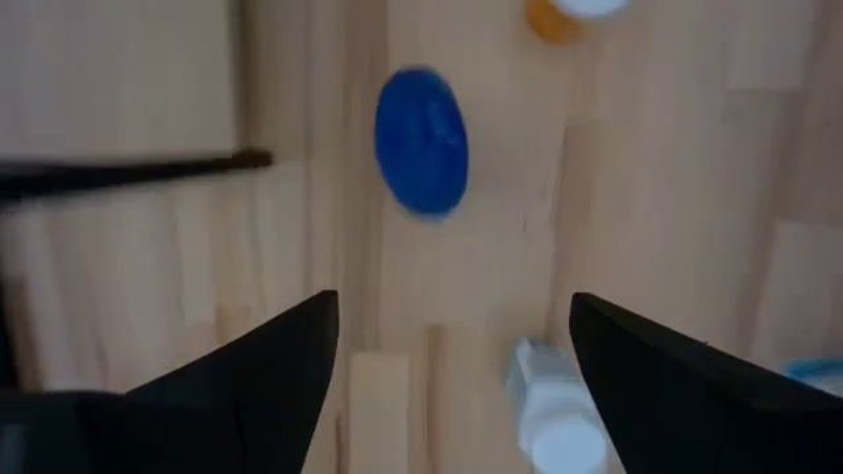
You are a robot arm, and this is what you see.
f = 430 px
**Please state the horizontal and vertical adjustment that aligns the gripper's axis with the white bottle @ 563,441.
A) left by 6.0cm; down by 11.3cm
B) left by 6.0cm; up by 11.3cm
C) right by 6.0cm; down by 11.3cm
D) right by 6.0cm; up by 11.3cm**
C

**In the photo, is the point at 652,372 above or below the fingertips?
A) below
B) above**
A

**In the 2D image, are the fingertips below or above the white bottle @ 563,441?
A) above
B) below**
A

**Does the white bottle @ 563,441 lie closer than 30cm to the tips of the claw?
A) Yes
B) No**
A

